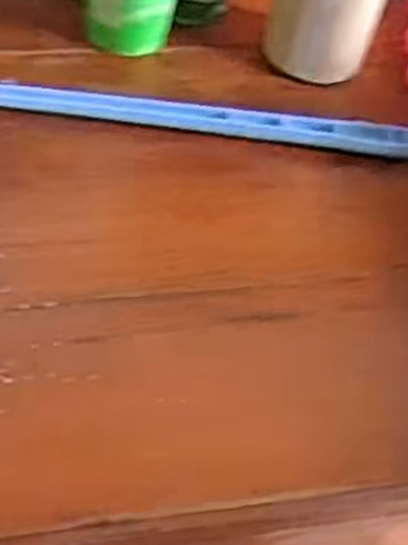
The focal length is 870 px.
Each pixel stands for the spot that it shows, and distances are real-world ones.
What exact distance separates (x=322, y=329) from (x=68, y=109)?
183 millimetres

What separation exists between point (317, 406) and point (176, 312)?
76 millimetres

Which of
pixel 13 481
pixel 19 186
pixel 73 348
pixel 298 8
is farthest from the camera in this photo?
pixel 298 8

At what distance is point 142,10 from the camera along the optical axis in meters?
0.49

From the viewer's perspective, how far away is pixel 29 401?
0.36m

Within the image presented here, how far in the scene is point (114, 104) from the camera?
479 millimetres

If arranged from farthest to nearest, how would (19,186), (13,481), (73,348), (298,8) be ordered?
(298,8)
(19,186)
(73,348)
(13,481)

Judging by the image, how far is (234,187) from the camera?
457 mm

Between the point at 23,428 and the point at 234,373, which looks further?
the point at 234,373

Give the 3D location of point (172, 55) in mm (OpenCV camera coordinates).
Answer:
(-20, -129, 536)

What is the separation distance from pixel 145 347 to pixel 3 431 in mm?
76

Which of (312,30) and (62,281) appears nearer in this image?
(62,281)

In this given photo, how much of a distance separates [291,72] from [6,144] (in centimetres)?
17.8

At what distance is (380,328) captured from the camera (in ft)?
1.38

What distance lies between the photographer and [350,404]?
39.8 cm

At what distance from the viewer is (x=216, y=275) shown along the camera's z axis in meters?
0.42

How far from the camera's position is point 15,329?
37.9 cm

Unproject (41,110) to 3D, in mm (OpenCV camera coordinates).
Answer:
(-89, -87, 473)

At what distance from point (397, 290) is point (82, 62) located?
0.744 feet

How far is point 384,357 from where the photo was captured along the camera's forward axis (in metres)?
0.42

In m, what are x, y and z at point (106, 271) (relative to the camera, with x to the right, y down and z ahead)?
(-0.046, 0.000, 0.408)

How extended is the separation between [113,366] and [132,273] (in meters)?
0.05

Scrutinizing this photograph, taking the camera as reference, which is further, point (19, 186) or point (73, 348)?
point (19, 186)
